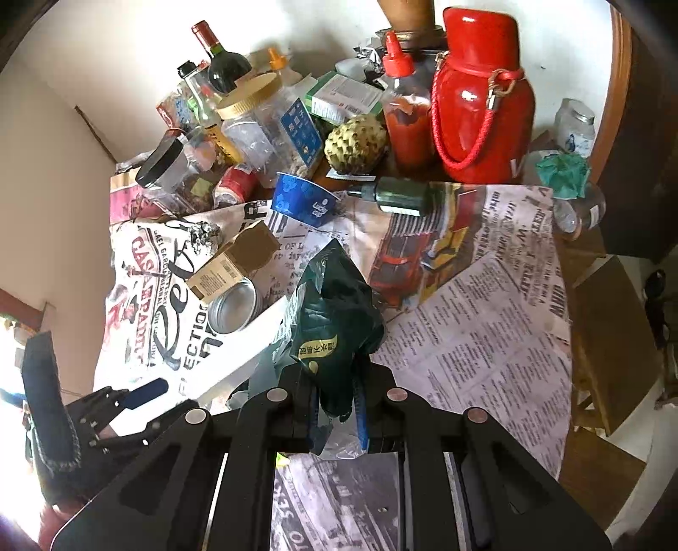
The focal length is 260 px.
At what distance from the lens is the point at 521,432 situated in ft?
0.463

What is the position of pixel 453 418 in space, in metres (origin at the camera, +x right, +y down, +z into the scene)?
(0.038, 0.043, 0.067)

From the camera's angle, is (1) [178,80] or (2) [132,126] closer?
(1) [178,80]

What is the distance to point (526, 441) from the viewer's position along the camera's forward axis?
135mm

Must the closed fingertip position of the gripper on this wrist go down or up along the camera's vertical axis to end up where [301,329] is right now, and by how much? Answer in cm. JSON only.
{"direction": "up", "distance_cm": 1.9}

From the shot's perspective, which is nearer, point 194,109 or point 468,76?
point 468,76

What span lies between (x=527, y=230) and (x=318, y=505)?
335 millimetres

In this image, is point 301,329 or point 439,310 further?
point 439,310

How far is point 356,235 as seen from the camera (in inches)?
11.00

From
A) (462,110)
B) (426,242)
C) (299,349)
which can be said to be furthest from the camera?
(426,242)

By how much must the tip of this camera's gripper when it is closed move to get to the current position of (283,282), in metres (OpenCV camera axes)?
(-0.053, -0.034, 0.156)

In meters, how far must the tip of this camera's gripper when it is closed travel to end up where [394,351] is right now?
0.102

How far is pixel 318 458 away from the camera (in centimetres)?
19.2

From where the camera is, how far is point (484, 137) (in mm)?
160

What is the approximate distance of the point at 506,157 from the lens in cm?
17.5

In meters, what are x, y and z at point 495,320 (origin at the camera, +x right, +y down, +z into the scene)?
(0.142, 0.034, 0.192)

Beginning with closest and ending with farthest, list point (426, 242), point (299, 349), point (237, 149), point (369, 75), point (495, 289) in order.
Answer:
point (299, 349) → point (495, 289) → point (426, 242) → point (237, 149) → point (369, 75)

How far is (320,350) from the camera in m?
0.088

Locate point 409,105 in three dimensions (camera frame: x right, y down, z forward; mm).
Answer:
(83, -185, 221)

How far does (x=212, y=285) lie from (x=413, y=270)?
0.219 m

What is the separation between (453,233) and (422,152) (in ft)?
0.344

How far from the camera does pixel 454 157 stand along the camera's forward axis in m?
0.213

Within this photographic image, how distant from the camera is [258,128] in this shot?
0.265 meters

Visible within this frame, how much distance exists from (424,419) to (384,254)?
0.208 m

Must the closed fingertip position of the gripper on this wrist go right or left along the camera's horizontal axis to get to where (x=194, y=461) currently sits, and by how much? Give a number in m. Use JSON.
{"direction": "left", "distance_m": 0.035}

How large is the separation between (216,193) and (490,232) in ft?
1.194

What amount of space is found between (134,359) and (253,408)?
0.420 m
